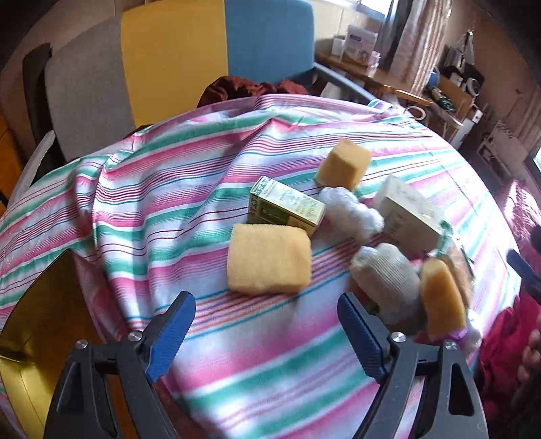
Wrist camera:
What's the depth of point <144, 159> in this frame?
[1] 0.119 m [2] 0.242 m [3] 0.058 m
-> [2]
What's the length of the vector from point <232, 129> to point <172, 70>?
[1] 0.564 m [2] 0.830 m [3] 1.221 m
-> [1]
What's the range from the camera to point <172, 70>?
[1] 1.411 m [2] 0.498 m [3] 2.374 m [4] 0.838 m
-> [2]
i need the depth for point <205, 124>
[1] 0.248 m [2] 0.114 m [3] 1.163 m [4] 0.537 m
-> [1]
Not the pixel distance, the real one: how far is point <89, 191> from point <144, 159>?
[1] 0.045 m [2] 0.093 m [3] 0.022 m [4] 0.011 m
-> [2]
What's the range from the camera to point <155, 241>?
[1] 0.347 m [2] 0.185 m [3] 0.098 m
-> [2]
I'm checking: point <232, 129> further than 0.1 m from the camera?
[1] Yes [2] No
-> [1]
